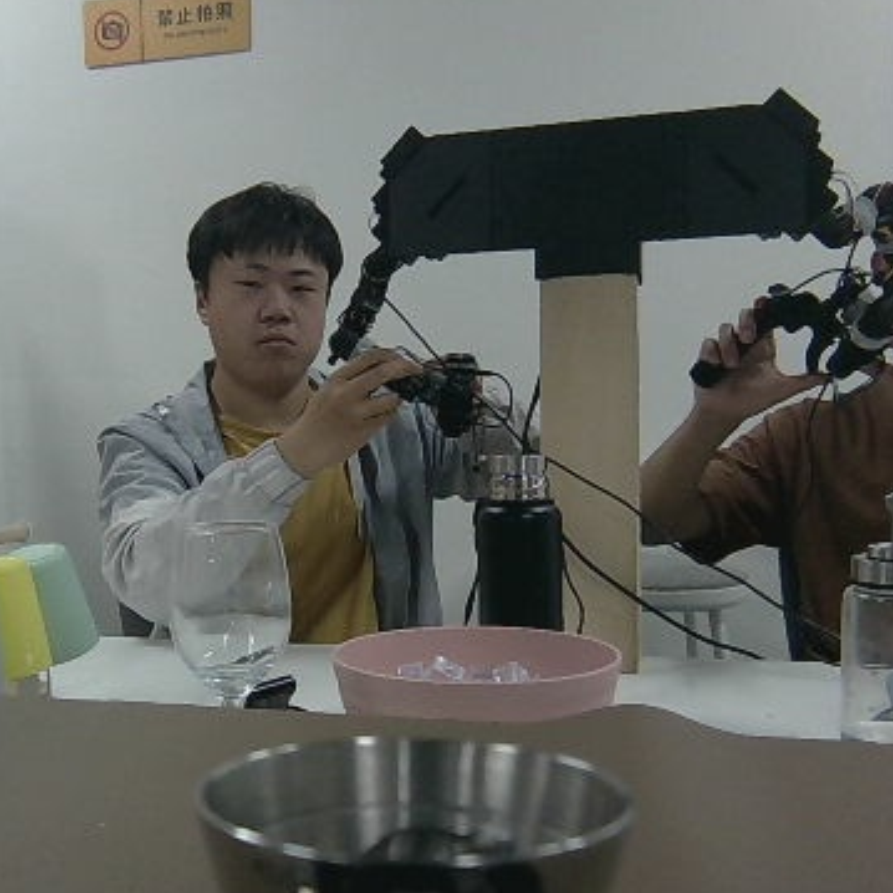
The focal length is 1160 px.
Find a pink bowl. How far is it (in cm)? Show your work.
Location: (543, 695)
Edge pixels: (337, 674), (618, 674)
Apparent size = 618 − 337 = 281 px
True size ≈ 18.0 cm
Distance from the camera = focal length × true size ÷ apparent size = 1160 × 18.0 ÷ 281 = 74.3 cm
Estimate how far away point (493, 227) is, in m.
1.163
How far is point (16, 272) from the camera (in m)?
2.719
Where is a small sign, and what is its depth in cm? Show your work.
Location: (180, 23)
Edge pixels: (84, 35), (250, 14)
Apparent size = √((250 − 84)² + (35 − 14)²) = 167 px
True size ≈ 39.0 cm
Distance from the camera = focal length × true size ÷ apparent size = 1160 × 39.0 ÷ 167 = 270.9 cm
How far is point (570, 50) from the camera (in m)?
2.372
